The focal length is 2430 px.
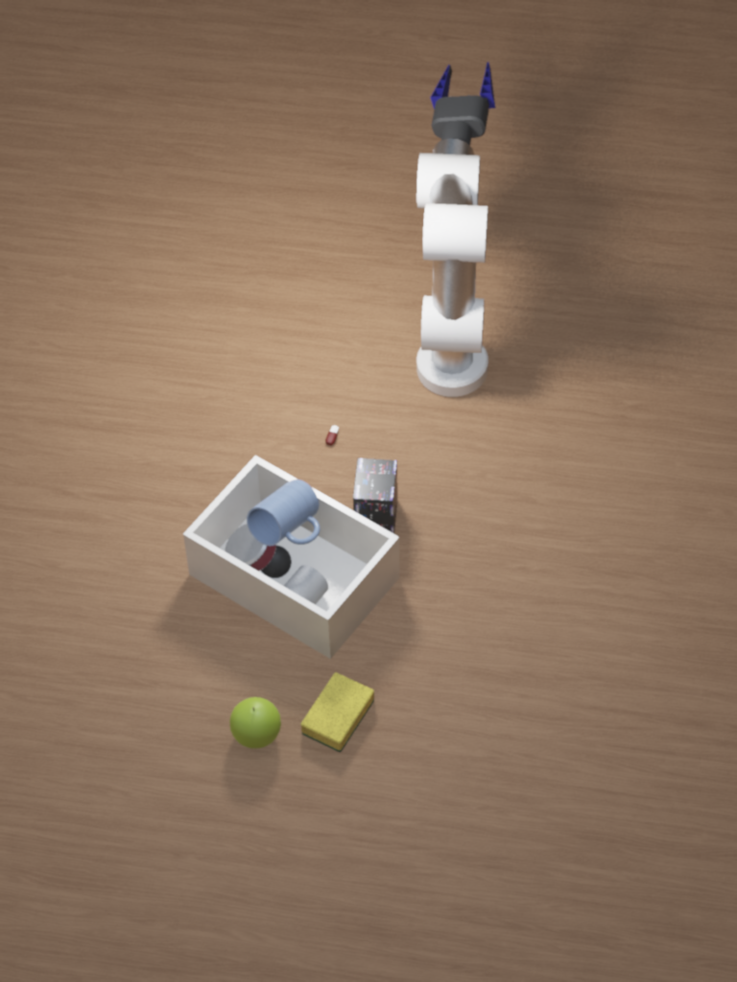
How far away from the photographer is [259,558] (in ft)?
13.380

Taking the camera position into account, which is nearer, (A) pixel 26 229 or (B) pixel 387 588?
(B) pixel 387 588

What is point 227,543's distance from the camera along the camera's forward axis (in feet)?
13.525

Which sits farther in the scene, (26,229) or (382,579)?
(26,229)

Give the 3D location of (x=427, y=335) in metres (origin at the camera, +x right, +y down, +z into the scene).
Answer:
(0.104, -0.274, 4.272)

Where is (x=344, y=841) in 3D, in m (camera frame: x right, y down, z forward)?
(-0.037, 0.556, 3.852)

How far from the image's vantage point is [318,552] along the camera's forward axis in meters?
4.180

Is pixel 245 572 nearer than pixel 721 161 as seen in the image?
Yes

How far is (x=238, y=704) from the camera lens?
393.4cm

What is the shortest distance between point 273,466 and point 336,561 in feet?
0.641

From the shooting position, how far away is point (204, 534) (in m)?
4.112

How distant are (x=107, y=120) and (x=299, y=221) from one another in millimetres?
474

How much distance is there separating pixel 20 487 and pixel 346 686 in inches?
28.56

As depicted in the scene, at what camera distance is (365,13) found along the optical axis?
16.331ft

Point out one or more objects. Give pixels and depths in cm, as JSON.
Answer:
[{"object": "box", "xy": [376, 491], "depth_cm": 411.4}, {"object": "ball", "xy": [278, 564], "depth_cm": 410.9}]

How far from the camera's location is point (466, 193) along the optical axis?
425.8cm

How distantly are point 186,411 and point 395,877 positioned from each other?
3.302ft

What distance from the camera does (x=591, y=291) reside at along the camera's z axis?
4521mm
